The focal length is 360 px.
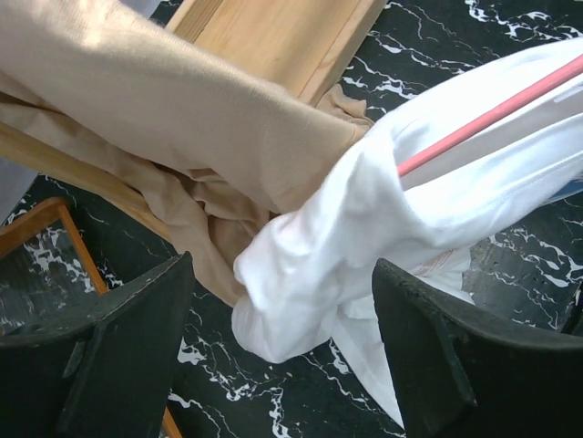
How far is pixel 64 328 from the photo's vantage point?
0.075m

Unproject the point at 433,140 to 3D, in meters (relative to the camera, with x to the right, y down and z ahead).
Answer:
(0.063, -0.034, 0.152)

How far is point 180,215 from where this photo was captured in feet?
1.313

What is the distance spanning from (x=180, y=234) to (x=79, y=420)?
0.351 metres

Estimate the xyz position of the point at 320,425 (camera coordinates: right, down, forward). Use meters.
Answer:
(0.042, 0.241, 0.419)

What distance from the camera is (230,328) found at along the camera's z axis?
1.489ft

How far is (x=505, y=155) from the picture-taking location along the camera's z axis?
15.1 cm

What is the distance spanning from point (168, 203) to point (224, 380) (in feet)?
0.749

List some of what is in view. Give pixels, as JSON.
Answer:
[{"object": "beige garment", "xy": [183, 100]}]

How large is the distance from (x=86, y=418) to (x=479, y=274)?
1.471 feet

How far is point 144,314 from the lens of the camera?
0.100 metres

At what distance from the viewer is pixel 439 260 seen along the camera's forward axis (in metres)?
0.415

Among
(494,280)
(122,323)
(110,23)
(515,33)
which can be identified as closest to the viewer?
(122,323)

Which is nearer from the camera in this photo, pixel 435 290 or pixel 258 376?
pixel 435 290

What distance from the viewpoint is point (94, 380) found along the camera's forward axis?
0.074m

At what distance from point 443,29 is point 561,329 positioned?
1.349 ft

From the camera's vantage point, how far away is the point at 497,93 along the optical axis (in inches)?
5.97

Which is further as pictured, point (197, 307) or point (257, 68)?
point (257, 68)
